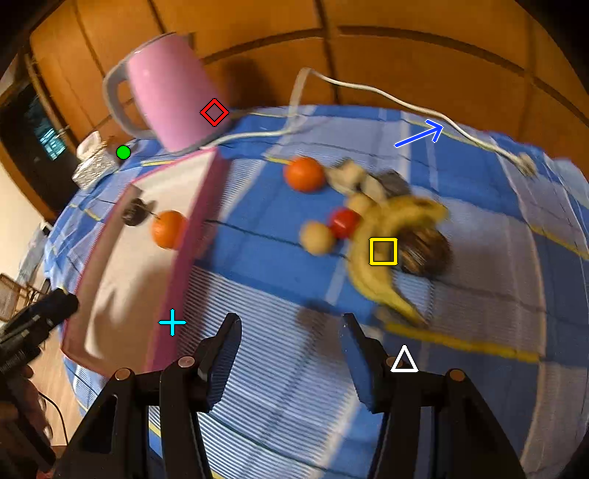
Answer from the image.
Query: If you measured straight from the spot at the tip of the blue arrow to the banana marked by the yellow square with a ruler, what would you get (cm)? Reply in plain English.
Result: The actual distance between the spot at the tip of the blue arrow and the banana marked by the yellow square is close to 28.3 centimetres.
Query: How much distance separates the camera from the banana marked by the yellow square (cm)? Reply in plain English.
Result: From the viewpoint of this photo, the banana marked by the yellow square is 15.4 centimetres away.
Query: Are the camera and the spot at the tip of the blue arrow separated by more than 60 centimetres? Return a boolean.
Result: False
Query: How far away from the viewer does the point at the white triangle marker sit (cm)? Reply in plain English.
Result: Along the camera's viewing axis, the point at the white triangle marker is 13.0 centimetres out.
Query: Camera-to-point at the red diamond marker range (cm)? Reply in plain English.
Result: The estimated depth of the point at the red diamond marker from the camera is 32.3 centimetres.
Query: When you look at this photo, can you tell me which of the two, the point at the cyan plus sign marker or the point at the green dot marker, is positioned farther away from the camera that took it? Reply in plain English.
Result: In terms of distance to the camera, between the point at the cyan plus sign marker and the point at the green dot marker the larger belongs to the point at the green dot marker.
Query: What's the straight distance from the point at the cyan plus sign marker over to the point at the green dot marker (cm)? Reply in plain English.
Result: Between the point at the cyan plus sign marker and the point at the green dot marker, the distance is 73.3 centimetres.
